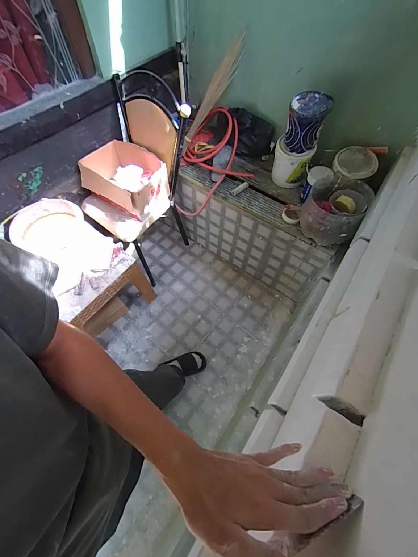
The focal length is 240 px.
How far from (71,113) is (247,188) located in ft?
2.642

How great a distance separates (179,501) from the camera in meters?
0.244

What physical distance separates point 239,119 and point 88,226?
3.053 ft

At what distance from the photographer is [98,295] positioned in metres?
1.069

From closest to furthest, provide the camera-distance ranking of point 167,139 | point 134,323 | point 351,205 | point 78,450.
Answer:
point 78,450, point 351,205, point 167,139, point 134,323

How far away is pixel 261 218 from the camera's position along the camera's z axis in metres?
1.187

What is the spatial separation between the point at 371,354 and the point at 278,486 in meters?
0.214

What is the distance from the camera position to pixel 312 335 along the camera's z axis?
0.647 m

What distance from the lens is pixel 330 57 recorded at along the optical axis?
0.942 m

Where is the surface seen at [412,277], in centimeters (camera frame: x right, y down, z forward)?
(33.3, -0.1, 40.0)

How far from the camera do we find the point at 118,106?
1086 mm

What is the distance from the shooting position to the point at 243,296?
1545 millimetres

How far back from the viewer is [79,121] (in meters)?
1.009

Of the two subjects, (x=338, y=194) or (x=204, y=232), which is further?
(x=204, y=232)

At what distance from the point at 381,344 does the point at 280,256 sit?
96.4cm

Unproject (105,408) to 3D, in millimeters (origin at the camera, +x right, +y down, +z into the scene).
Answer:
(-125, 157, 295)

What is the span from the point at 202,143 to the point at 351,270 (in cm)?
103.3

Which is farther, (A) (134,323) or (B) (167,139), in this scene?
(A) (134,323)

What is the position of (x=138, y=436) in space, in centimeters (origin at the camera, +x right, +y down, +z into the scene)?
(-8.0, 18.0, 27.8)

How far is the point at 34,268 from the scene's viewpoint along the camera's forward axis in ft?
0.930

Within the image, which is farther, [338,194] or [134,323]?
[134,323]

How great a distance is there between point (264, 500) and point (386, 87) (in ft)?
4.239

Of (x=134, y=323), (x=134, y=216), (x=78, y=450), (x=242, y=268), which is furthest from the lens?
(x=242, y=268)
